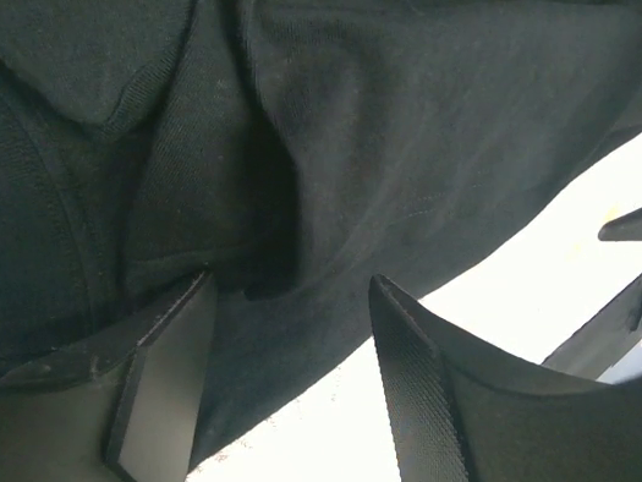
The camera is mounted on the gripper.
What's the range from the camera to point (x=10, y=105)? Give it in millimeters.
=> around 96 millimeters
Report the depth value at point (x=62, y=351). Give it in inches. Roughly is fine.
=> around 3 inches
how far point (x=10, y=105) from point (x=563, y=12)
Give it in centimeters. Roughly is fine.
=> around 17 centimeters
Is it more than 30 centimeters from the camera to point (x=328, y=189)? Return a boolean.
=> false
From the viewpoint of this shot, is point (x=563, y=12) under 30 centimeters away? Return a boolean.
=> true
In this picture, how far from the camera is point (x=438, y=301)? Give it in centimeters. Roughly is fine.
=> around 25 centimeters
